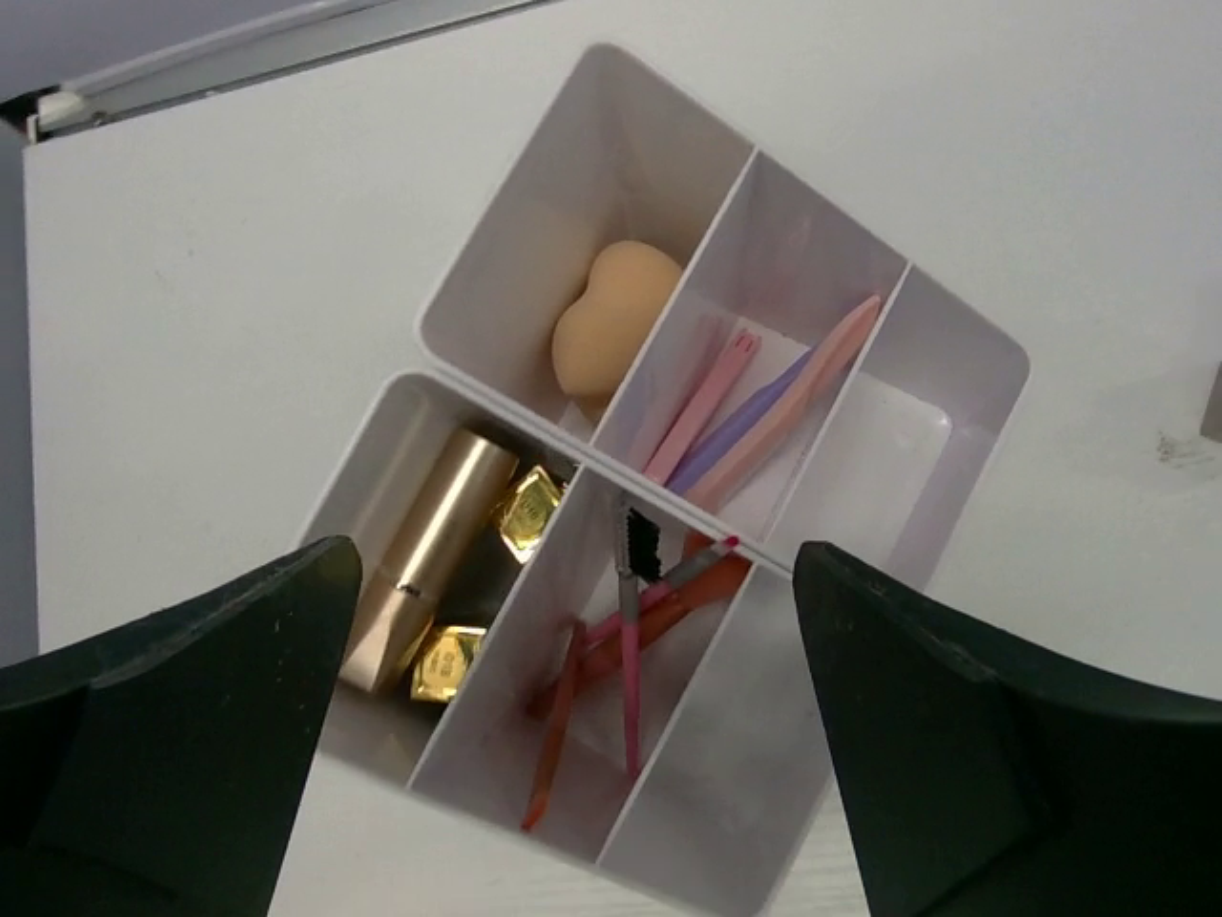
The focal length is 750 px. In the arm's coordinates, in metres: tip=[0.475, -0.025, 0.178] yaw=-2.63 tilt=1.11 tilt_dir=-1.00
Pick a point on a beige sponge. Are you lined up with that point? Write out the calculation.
Beige sponge: pixel (611, 316)
Spot straight below the gripper: (613, 581)
Gap right in the image ~ -0.001 m
Gap up in the image ~ 0.084 m
Image right, in the arm's axes = (cos(yaw), sin(yaw)) = (cos(-2.63), sin(-2.63)) = (-0.872, -0.490)
Image up, in the arm's axes = (-sin(yaw), cos(yaw)) = (0.490, -0.872)
Move = gap right * image right + gap up * image up = -0.001 * (-0.872, -0.490) + 0.084 * (0.490, -0.872) = (0.042, -0.073) m
Target = tip + move = (0.475, -0.025) + (0.042, -0.073) = (0.517, -0.098) m
Distance to move = sqrt(0.042**2 + (-0.073)**2) = 0.084 m
Lined up (within 0.02 m)? 0.084 >= 0.02, so no
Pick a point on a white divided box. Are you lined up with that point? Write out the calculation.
White divided box: pixel (955, 409)
Spot straight below the gripper: (613, 581)
Gap right in the image ~ 0.123 m
Gap up in the image ~ 0.068 m
Image right, in the arm's axes = (cos(yaw), sin(yaw)) = (cos(-2.63), sin(-2.63)) = (-0.872, -0.490)
Image up, in the arm's axes = (-sin(yaw), cos(yaw)) = (0.490, -0.872)
Move = gap right * image right + gap up * image up = 0.123 * (-0.872, -0.490) + 0.068 * (0.490, -0.872) = (-0.074, -0.120) m
Target = tip + move = (0.475, -0.025) + (-0.074, -0.120) = (0.401, -0.145) m
Distance to move = sqrt((-0.074)**2 + (-0.120)**2) = 0.141 m
Lined up (within 0.02 m)? 0.141 >= 0.02, so no
